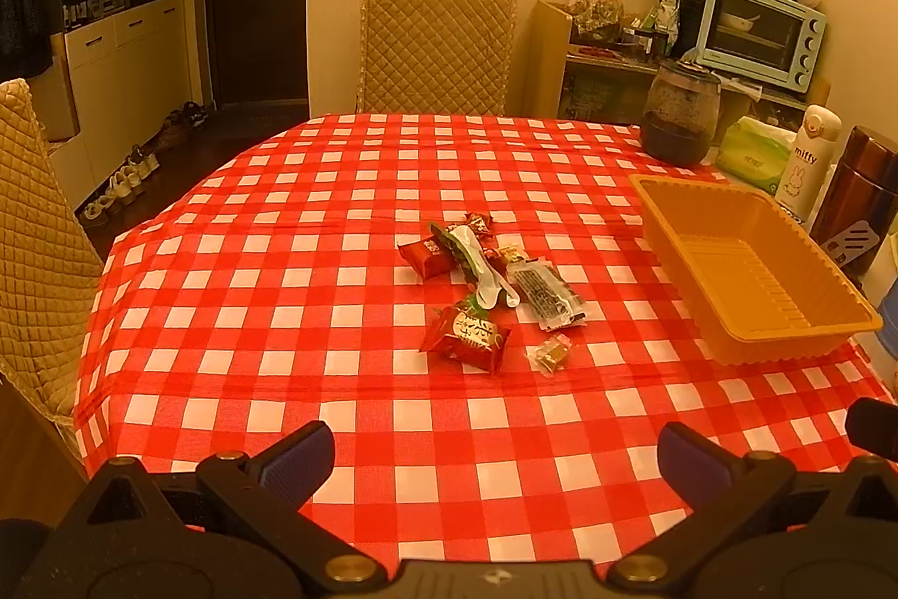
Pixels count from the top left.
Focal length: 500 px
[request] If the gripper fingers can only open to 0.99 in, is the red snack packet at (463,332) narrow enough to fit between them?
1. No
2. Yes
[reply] 1
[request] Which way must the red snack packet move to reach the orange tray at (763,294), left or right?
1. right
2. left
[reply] 1
